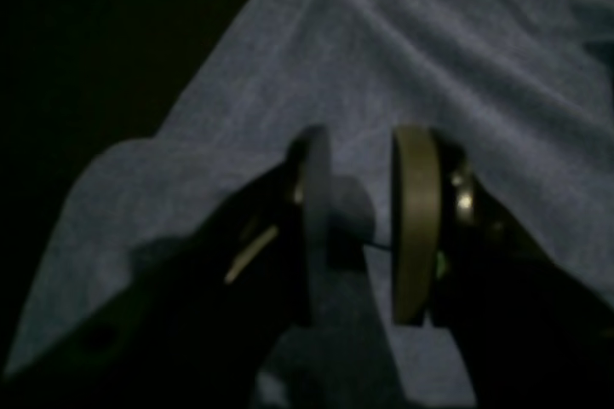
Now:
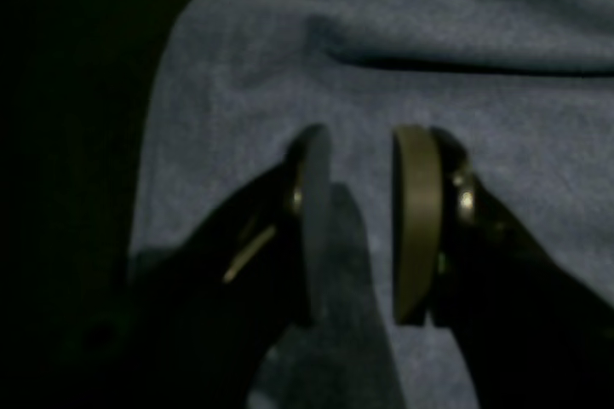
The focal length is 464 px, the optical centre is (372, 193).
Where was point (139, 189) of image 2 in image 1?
hidden
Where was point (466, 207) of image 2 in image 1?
on the gripper
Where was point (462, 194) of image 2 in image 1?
on the gripper
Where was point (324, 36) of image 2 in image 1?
hidden
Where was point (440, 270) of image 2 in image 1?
on the gripper
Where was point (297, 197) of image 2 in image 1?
on the gripper
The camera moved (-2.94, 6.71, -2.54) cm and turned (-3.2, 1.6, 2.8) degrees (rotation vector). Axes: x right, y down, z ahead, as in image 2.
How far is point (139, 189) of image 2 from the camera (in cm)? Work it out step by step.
In image 1: hidden, so can't triangulate
Estimated depth ≈ 16.9 cm
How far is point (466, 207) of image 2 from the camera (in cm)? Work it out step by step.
In image 1: it moves with the camera, so can't triangulate
Estimated depth ≈ 8.7 cm
